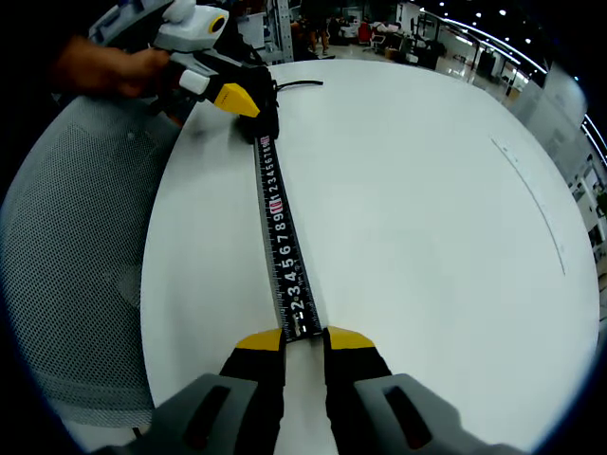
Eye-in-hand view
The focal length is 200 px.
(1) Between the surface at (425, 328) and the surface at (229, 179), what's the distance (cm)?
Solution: approximately 22.7 cm
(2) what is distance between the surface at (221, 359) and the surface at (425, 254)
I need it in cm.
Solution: approximately 18.2 cm
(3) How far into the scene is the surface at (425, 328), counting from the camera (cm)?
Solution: approximately 12.0 cm
